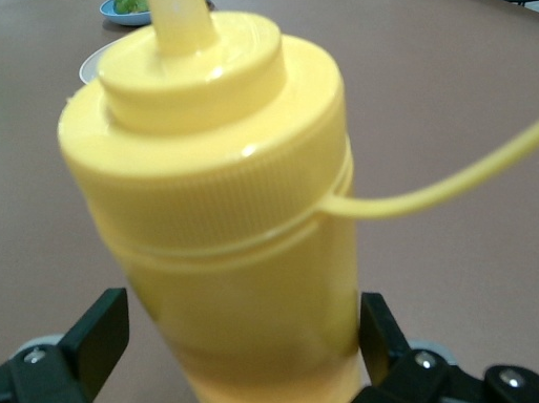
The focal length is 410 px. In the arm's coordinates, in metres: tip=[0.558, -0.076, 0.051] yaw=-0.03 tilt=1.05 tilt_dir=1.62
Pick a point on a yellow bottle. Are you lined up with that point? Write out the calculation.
Yellow bottle: at (205, 146)
Spot straight below the gripper: (270, 368)
Offset right in the image ≈ 0.015 m, ignoring height (the point only appears left of the landing spot because of the viewpoint)
Offset up in the image ≈ -0.042 m, ignoring height (the point only appears above the landing spot because of the viewpoint)
Image right, in the arm's axes = (cos(yaw), sin(yaw)) = (cos(-0.03), sin(-0.03)) = (1.000, -0.030)
Image up, in the arm's axes = (-sin(yaw), cos(yaw)) = (0.030, 1.000)
Move = offset right × image right + offset up × image up = 0.015 × (1.000, -0.030) + (-0.042) × (0.030, 1.000) = (0.014, -0.042) m
New position = tip + move = (0.558, -0.076) + (0.014, -0.042) = (0.572, -0.118) m
Length of the move = √(0.014² + (-0.042)²) = 0.044 m
Lined up (within 0.02 m)? 0.044 ≥ 0.02, so no
